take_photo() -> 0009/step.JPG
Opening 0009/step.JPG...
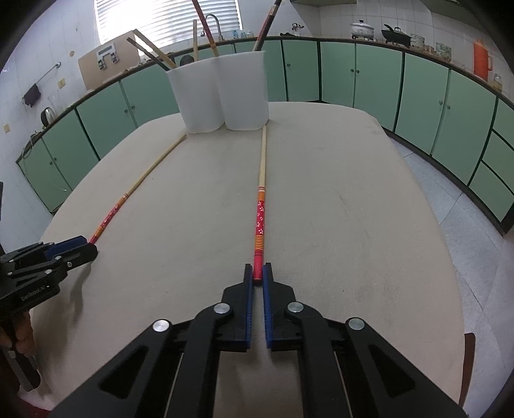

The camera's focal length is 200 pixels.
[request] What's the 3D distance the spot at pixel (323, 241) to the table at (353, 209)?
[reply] approximately 43 mm
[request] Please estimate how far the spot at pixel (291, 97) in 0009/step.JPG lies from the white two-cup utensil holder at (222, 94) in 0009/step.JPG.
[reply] approximately 1803 mm
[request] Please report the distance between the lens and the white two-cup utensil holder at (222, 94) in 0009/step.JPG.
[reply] approximately 242 mm
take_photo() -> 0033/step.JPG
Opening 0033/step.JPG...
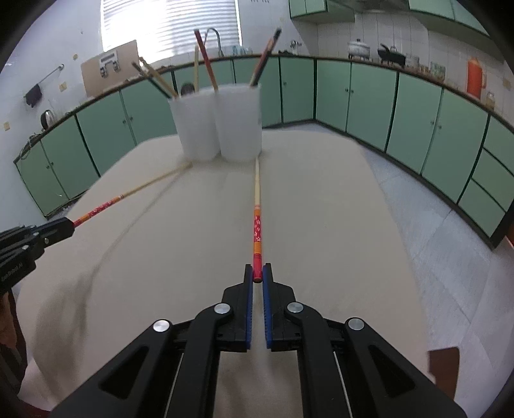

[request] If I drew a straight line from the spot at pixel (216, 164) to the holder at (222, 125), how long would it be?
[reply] approximately 67 mm
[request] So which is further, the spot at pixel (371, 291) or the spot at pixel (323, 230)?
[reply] the spot at pixel (323, 230)
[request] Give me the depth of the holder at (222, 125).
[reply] approximately 279 mm
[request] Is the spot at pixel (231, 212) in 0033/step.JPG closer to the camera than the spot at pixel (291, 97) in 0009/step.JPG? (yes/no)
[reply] yes
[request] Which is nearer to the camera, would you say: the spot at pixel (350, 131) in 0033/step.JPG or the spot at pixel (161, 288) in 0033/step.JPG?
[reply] the spot at pixel (161, 288) in 0033/step.JPG
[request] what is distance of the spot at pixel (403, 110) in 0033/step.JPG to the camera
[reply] approximately 967 mm
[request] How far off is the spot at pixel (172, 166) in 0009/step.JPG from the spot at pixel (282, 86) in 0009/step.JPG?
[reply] approximately 1800 mm
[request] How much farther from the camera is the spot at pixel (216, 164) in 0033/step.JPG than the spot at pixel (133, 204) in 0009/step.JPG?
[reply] 124 mm
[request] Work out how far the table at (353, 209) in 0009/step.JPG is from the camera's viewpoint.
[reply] approximately 150 mm
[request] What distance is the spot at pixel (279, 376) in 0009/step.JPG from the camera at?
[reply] approximately 80 mm
